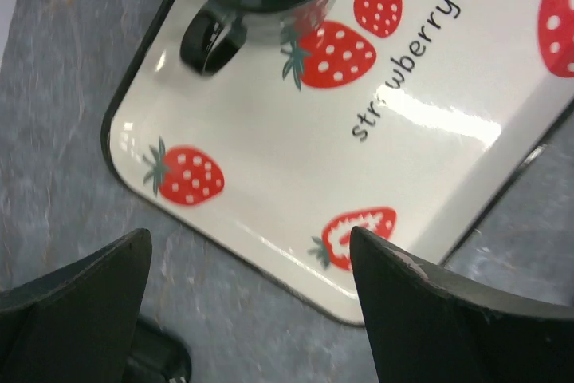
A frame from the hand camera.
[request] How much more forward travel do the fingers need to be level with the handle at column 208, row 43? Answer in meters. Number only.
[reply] 0.093
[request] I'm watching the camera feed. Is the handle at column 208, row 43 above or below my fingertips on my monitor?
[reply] above
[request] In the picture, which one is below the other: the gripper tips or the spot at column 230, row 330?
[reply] the spot at column 230, row 330
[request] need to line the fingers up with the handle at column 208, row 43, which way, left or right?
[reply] left
